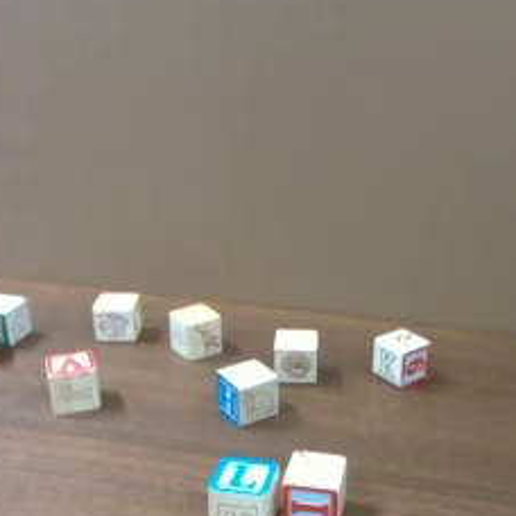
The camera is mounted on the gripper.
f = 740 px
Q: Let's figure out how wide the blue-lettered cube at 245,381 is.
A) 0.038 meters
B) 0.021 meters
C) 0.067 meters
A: A) 0.038 meters
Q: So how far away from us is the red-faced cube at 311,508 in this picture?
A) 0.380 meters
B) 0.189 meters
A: A) 0.380 meters
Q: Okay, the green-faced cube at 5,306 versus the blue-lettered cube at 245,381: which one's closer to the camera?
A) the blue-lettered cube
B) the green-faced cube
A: A) the blue-lettered cube
